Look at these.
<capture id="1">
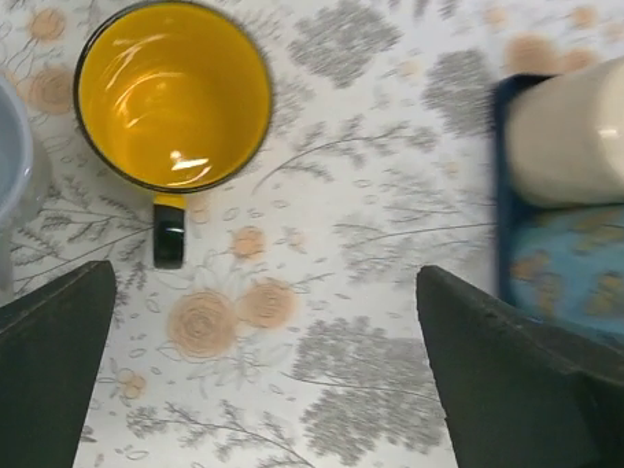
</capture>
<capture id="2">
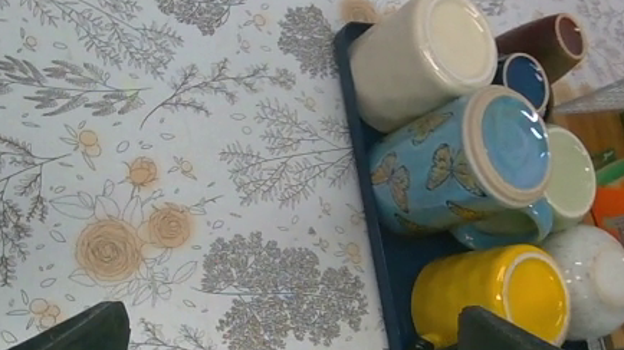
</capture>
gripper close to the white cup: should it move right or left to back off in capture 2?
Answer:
left
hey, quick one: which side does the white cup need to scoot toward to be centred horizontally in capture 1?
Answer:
left
